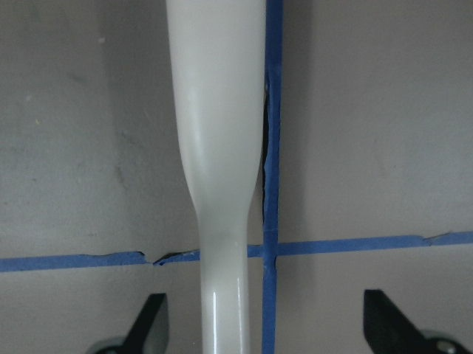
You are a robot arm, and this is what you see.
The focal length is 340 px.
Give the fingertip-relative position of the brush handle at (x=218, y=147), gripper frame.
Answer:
Left by 2.1 centimeters, up by 7.2 centimeters and back by 0.2 centimeters
